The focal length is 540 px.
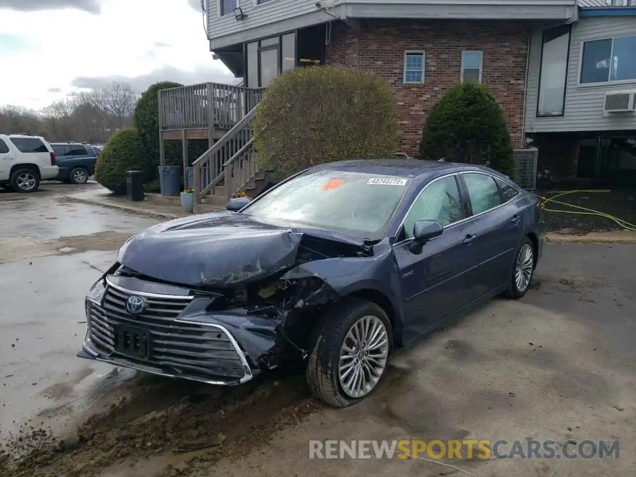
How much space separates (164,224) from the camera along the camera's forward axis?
4.20 m

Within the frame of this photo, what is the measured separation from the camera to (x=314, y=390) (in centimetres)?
338

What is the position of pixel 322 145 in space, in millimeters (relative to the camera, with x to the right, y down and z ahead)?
(78, -1710, 9922)

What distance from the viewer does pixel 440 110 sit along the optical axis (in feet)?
37.6

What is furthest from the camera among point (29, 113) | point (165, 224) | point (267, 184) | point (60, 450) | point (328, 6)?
point (29, 113)

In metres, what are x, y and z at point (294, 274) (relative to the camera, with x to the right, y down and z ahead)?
(-0.14, 0.22, 3.29)

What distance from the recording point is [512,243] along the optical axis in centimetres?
537

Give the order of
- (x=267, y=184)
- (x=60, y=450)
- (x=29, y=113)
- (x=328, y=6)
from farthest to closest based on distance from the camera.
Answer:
(x=29, y=113), (x=328, y=6), (x=267, y=184), (x=60, y=450)

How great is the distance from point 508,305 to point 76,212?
1114 cm

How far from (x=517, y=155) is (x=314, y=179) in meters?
9.63

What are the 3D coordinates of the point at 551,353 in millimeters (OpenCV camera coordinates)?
(1913, 939, 4410)

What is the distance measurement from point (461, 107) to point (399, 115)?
2116mm

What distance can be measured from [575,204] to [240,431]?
10.4 m

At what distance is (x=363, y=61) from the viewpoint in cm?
1382

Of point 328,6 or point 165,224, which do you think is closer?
point 165,224

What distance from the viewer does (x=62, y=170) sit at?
21.5 m

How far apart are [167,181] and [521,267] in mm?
11768

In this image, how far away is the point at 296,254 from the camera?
135 inches

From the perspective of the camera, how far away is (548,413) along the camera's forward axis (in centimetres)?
341

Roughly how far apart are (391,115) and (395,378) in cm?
726

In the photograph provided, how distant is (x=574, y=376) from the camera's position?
3.96m

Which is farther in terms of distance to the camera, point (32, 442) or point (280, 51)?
point (280, 51)

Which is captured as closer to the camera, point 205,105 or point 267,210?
point 267,210
